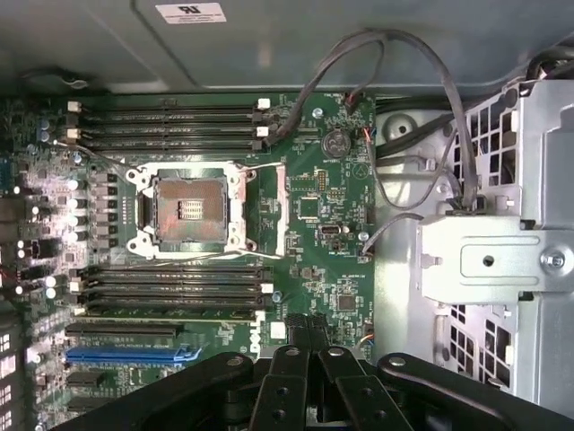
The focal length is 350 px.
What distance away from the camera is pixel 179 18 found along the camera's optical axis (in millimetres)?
171

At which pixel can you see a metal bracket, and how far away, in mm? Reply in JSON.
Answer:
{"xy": [493, 260], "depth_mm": 192}

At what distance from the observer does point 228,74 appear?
0.243m

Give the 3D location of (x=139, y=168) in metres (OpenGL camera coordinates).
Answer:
(-0.116, 0.041, -0.277)

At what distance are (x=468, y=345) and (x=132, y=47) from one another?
11.70 inches

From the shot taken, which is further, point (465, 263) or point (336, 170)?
point (336, 170)

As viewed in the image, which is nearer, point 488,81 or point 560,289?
point 560,289

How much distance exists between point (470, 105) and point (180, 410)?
288mm

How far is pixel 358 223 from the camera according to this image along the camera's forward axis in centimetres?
27.4

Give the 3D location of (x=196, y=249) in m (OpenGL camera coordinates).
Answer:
(-0.070, -0.023, -0.279)

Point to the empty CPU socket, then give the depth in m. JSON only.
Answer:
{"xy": [189, 211], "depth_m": 0.277}

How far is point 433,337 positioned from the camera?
289 millimetres

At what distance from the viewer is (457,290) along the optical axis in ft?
0.635

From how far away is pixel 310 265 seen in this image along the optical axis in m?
0.277

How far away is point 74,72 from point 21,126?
8.1 cm

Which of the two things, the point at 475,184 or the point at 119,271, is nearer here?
the point at 475,184

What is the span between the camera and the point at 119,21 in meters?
0.172

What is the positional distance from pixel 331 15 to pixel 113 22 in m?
0.108

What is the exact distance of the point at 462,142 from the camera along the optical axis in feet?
0.623
